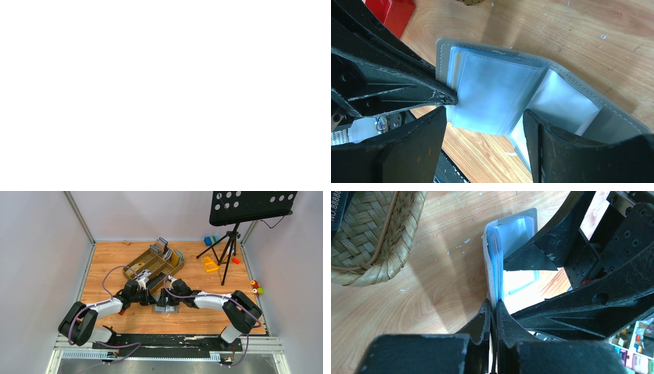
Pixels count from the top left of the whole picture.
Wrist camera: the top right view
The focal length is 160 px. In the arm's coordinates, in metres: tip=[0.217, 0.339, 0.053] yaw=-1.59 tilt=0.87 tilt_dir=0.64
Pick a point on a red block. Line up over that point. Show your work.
Red block: pixel (396, 9)
Going straight down, the gripper lands at: (484, 110)
Error right in the picture ≈ -0.163 m
Error up in the picture ≈ 0.112 m
Picture right, in the arm's axes = (cos(yaw), sin(yaw)) = (cos(-1.59), sin(-1.59)) = (-0.019, -1.000)
Picture up, in the arm's axes = (-sin(yaw), cos(yaw)) = (1.000, -0.019)
Move = error right × picture right + error up × picture up = -0.163 × (-0.019, -1.000) + 0.112 × (1.000, -0.019) = (0.115, 0.161) m
Target = tip + move = (0.217, 0.339) + (0.115, 0.161) = (0.332, 0.500) m
Length of the move = √(0.115² + 0.161²) = 0.198 m
Lined up to begin with (within 0.02 m)? 0.198 ≥ 0.02, so no
